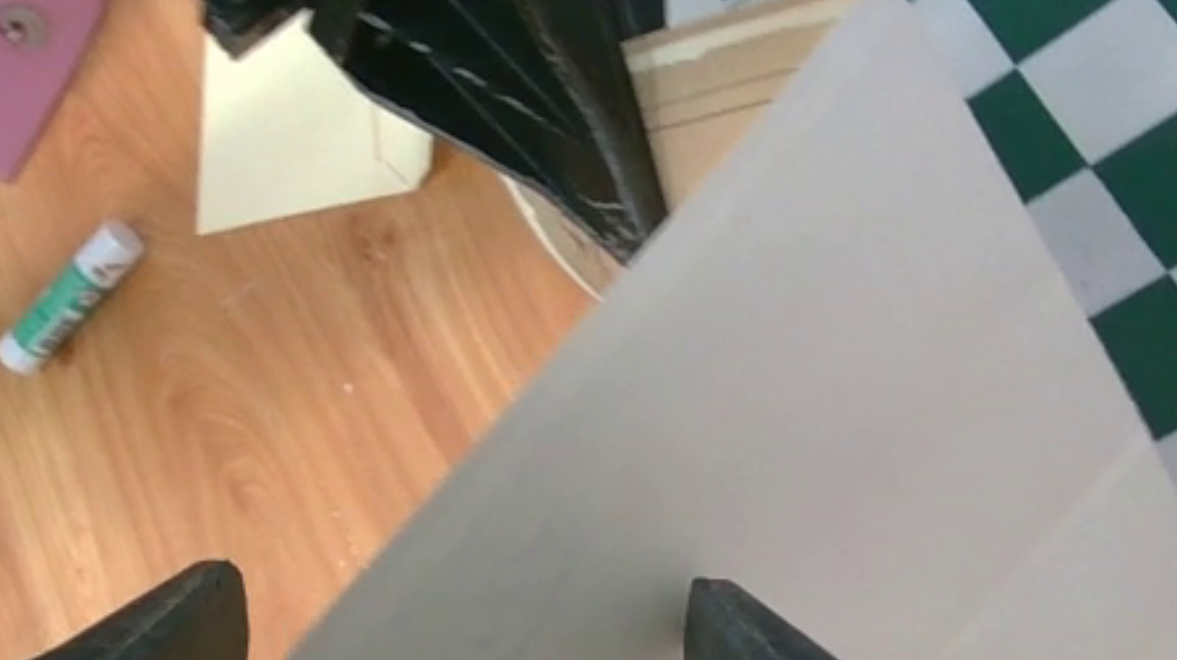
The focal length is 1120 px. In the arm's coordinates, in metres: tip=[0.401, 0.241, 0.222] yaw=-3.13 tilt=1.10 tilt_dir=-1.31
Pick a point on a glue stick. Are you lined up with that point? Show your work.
Glue stick: pixel (113, 249)
Spot straight below the gripper: (460, 593)
Error right in the image ≈ -0.278 m
Error up in the image ≈ 0.161 m
Image right, in the arm's axes = (cos(yaw), sin(yaw)) = (cos(-3.13), sin(-3.13)) = (-1.000, -0.012)
Image up, in the arm's axes = (-sin(yaw), cos(yaw)) = (0.012, -1.000)
Move = error right * image right + error up * image up = -0.278 * (-1.000, -0.012) + 0.161 * (0.012, -1.000) = (0.280, -0.158) m
Target = tip + move = (0.401, 0.241) + (0.280, -0.158) = (0.681, 0.083) m
Length of the move = sqrt(0.280^2 + (-0.158)^2) = 0.322 m
Lined up (within 0.02 m)? 0.322 >= 0.02, so no
